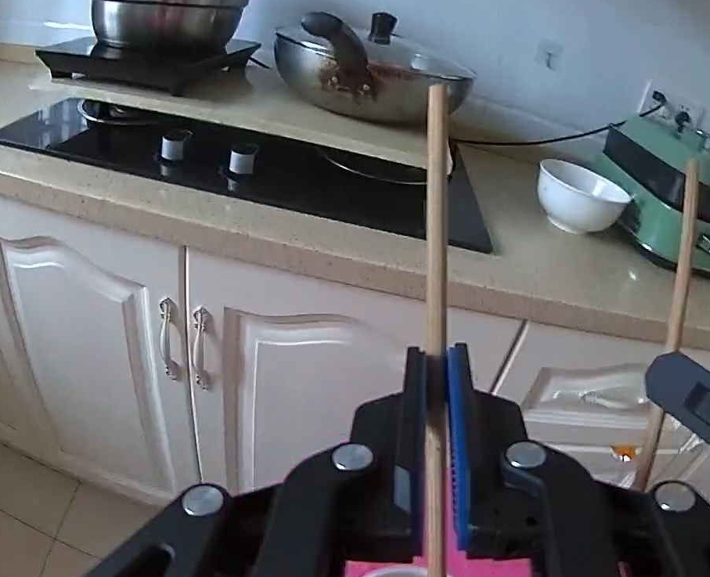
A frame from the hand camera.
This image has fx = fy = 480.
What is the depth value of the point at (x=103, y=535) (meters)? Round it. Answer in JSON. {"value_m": 0.87}
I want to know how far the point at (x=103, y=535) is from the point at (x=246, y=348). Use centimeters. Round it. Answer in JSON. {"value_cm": 69}
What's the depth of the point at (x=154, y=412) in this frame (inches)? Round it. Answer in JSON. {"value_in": 28}
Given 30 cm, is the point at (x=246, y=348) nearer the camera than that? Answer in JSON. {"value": false}
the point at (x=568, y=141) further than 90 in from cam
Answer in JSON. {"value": false}
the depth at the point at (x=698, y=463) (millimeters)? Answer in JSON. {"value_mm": 706}
